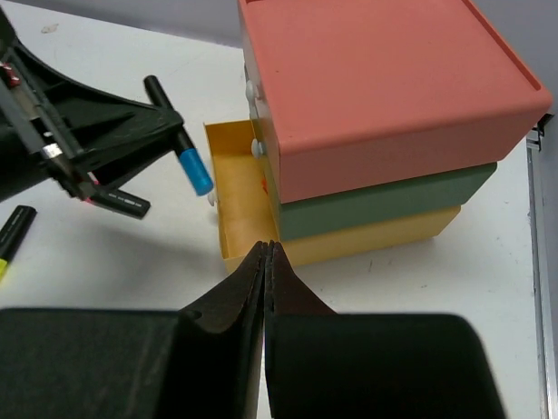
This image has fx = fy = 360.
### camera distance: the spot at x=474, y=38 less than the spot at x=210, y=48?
yes

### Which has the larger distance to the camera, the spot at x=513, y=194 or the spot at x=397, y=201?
the spot at x=513, y=194

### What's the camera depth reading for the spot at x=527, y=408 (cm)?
34.1 cm

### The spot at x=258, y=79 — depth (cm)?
27.9 cm

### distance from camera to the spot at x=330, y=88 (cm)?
25.4 cm

